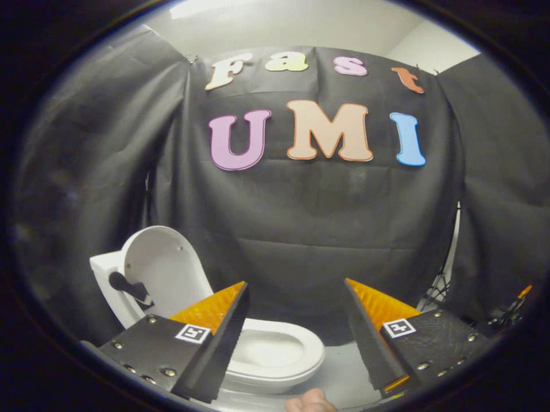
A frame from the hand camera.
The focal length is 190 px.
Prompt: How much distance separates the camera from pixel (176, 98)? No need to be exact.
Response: 76cm

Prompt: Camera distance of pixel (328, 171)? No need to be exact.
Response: 71cm

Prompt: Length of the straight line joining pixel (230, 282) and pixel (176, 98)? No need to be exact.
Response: 114cm

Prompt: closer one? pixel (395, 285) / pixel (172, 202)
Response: pixel (395, 285)

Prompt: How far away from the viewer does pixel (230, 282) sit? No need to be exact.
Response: 79cm

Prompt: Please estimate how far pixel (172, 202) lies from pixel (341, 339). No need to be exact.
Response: 113cm

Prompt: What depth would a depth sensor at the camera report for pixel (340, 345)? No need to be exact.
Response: 66cm

